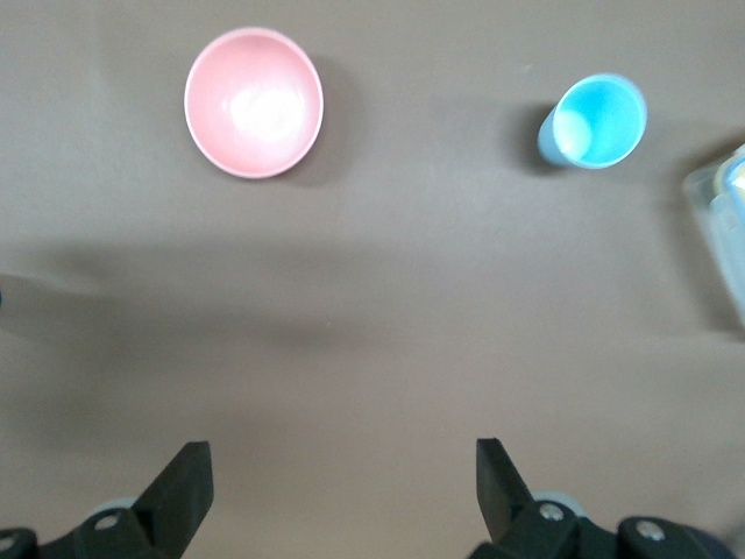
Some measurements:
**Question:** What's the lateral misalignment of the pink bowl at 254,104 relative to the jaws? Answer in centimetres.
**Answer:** left by 11.2 cm

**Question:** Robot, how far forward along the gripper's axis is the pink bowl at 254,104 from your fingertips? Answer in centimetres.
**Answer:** 32.9 cm

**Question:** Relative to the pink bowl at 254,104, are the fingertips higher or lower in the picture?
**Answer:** lower

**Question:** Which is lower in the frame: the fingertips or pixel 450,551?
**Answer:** pixel 450,551

